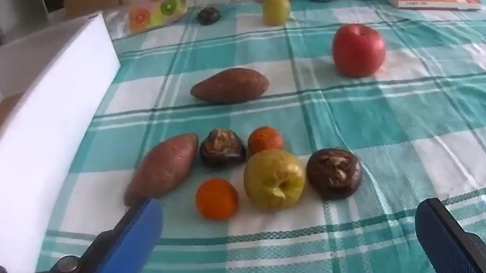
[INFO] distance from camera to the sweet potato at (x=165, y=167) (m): 0.245
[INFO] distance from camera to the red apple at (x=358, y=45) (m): 0.339
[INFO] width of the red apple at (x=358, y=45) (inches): 2.5
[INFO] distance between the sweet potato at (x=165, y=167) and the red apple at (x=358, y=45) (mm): 242
